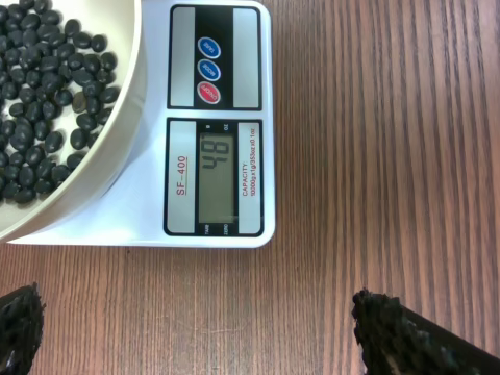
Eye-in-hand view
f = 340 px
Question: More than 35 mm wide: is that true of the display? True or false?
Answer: False

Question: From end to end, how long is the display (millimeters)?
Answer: Looks like 52 mm.

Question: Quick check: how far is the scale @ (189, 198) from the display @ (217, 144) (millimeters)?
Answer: roughly 35 mm

